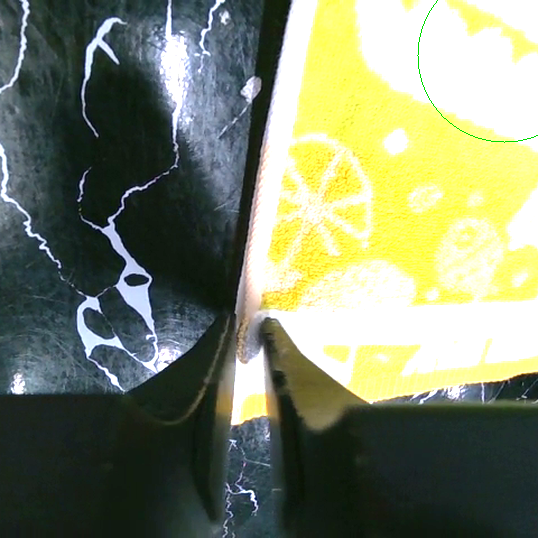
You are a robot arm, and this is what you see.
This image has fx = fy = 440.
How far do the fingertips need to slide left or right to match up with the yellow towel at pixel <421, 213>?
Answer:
right 0.062 m
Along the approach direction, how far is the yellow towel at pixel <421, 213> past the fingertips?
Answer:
0.036 m
